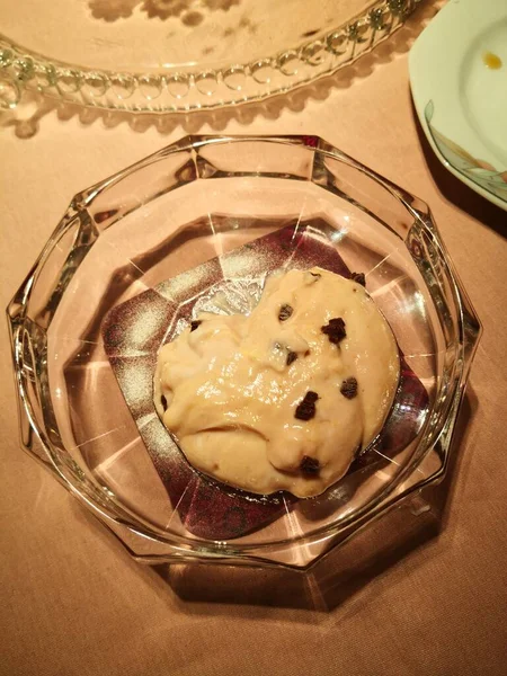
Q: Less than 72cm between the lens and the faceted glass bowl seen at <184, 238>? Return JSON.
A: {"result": true}
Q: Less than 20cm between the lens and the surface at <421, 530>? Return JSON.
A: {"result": false}
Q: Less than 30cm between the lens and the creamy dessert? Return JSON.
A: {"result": true}
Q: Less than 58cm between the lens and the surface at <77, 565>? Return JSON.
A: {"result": true}
